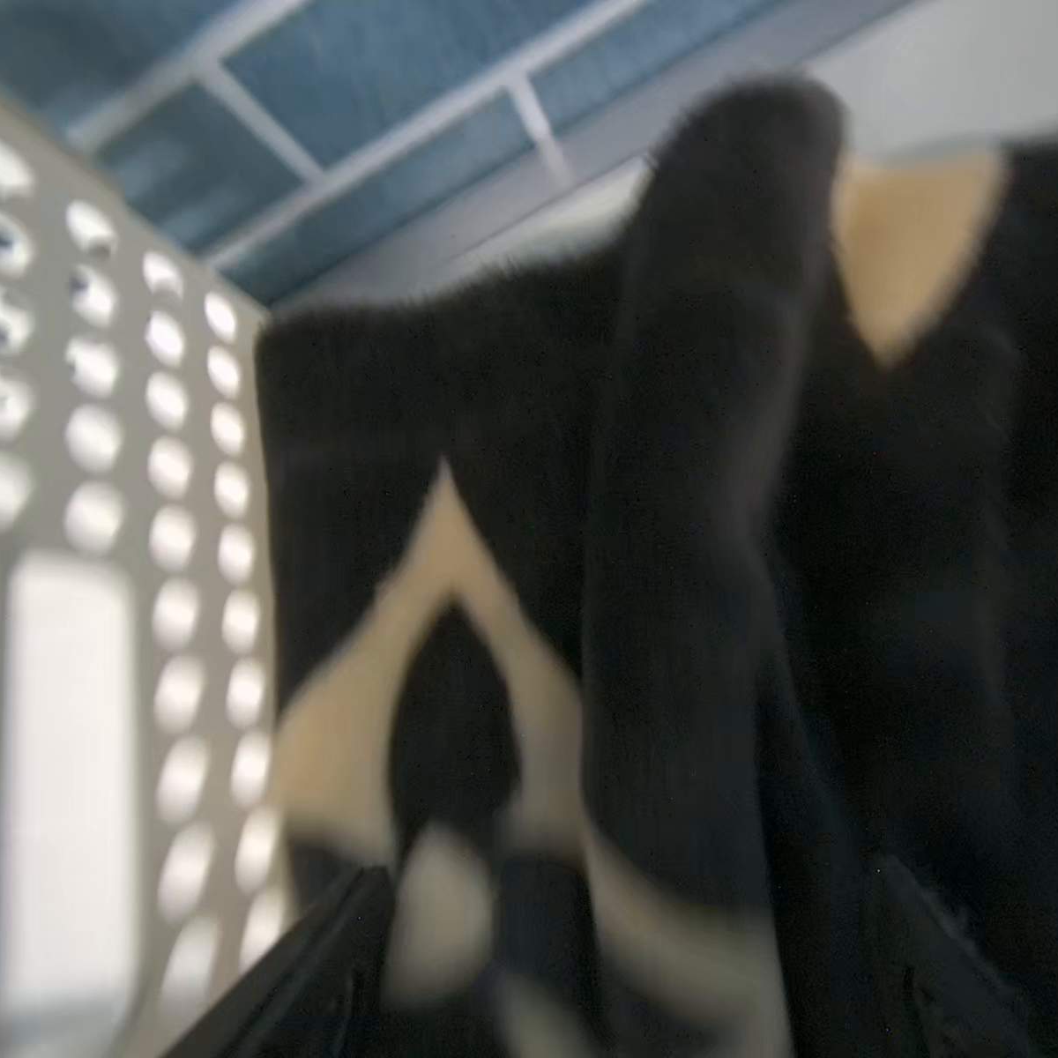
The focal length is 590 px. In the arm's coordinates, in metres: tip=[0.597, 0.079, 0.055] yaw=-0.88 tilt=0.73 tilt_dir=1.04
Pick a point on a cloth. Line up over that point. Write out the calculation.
Cloth: at (890, 372)
Where the gripper would land: (651, 838)
Offset right in the image ≈ 0.051 m
Offset up in the image ≈ 0.087 m
Image right, in the arm's axes = (cos(yaw), sin(yaw)) = (cos(-0.88), sin(-0.88)) = (0.637, -0.771)
Image up, in the arm's axes = (-sin(yaw), cos(yaw)) = (0.771, 0.637)
Move = offset right * image right + offset up * image up = 0.051 * (0.637, -0.771) + 0.087 * (0.771, 0.637) = (0.100, 0.016) m
Goal = tip + move = (0.597, 0.079) + (0.100, 0.016) = (0.697, 0.095) m
Length of the move = sqrt(0.100^2 + 0.016^2) = 0.101 m
Lined up before the move (within 0.02 m)? 0.101 >= 0.02, so no
